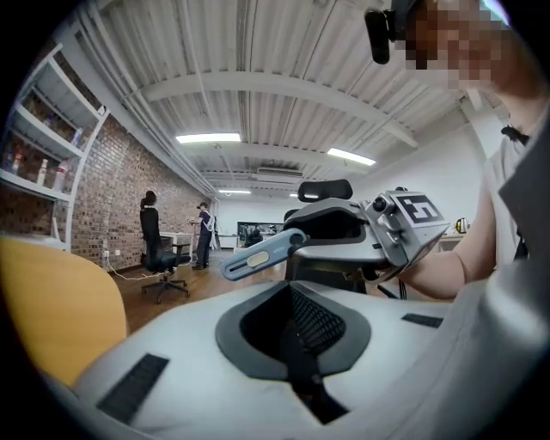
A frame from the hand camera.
the spot at (x=338, y=116) z distance from camera (feet): 6
farther target (the spot at (x=190, y=300), the spot at (x=241, y=230)): spot at (x=241, y=230)
camera-to-spot at (x=168, y=174) distance (feet): 8
the spot at (x=189, y=227) observed depth (feet): 12
the spot at (x=225, y=194) depth (from camera) (feet): 16
direct distance the spot at (x=189, y=227)–the spot at (x=266, y=182) (feet): 10
true distance the spot at (x=241, y=230) to the spot at (x=338, y=116) (feet): 15
depth of the spot at (x=266, y=182) (feet): 16
